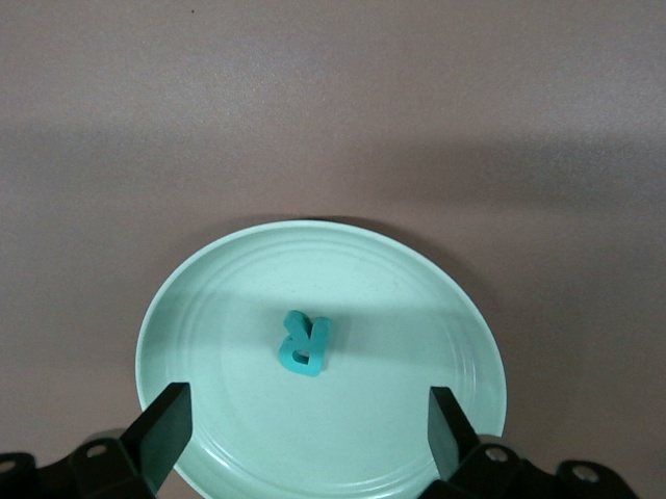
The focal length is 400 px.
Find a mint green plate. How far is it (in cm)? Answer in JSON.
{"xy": [340, 434], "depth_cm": 24.6}
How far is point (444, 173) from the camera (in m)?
0.20
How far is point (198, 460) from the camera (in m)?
0.25
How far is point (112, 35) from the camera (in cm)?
19.9
